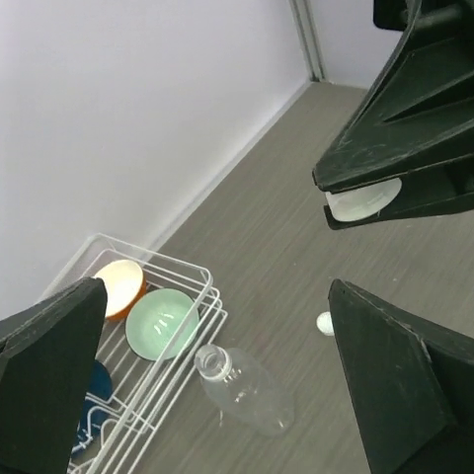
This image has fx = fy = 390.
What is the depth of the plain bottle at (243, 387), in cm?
39.7
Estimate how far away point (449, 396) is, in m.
0.073
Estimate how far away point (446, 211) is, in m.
0.191
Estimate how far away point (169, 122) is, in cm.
73.1
